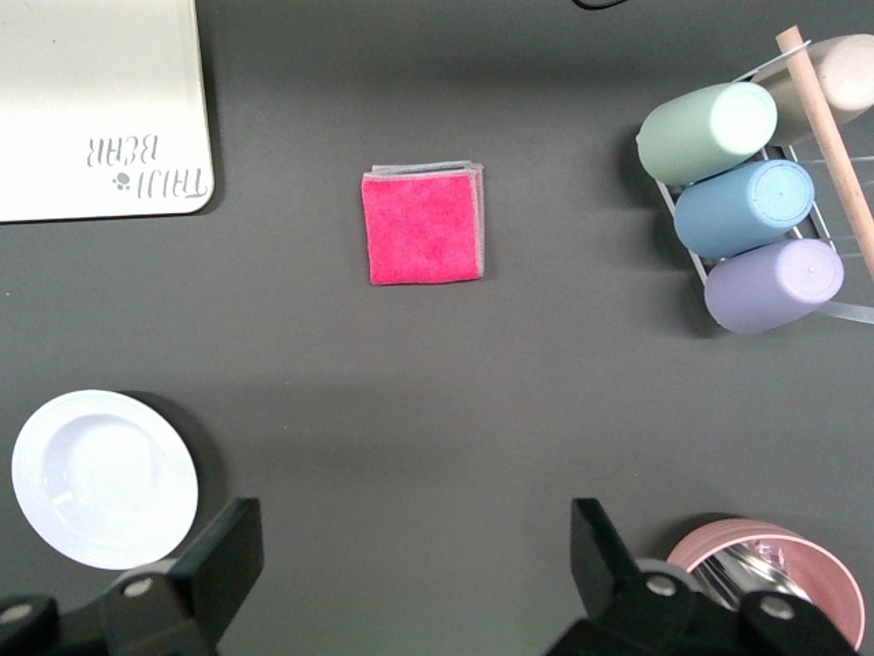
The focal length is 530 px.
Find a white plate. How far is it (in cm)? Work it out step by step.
Location: (105, 479)
Edges: (12, 479), (197, 479)
Span in pixels = 197 - 12 = 185 px
True span ≈ 22.5 cm
Distance from the camera = focal length × true span / span in pixels = 530 × 22.5 / 185 = 64.5 cm
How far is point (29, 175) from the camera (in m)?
0.58
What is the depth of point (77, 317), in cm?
61.1
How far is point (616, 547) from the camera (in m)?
0.12
